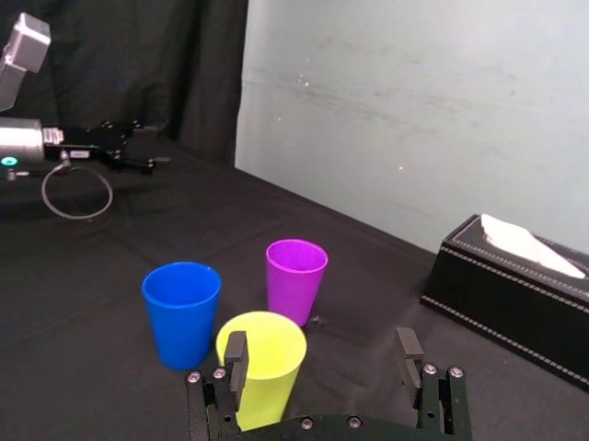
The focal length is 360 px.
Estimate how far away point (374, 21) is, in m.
0.804
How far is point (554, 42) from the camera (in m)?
0.615
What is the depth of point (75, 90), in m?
0.845
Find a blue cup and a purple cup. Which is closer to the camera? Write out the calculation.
Blue cup: pixel (180, 289), depth ≈ 34.2 cm
Purple cup: pixel (295, 261), depth ≈ 40.9 cm
Depths: 34.2 < 40.9
Closer: blue cup
